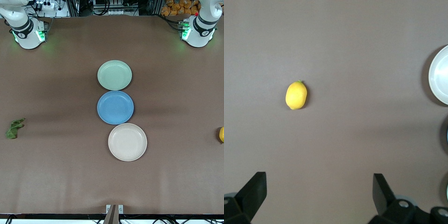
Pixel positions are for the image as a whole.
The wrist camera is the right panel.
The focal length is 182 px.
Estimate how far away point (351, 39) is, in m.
0.565
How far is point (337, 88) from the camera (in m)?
0.590
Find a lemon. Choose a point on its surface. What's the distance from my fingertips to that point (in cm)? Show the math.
Where the fingertips would meet: at (320, 182), depth ≈ 16.4 cm
Lemon: at (296, 95), depth ≈ 54.4 cm
Forward = object depth − fingertip depth = 54.4 − 16.4 = 38.0 cm
Right of the fingertips ≈ -9.4 cm
Down from the fingertips ≈ -11.8 cm
Distance = √(forward² + right² + down²) = √(38.0² + (-9.4)² + (-11.8)²) = 40.9 cm
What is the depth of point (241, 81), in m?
0.597
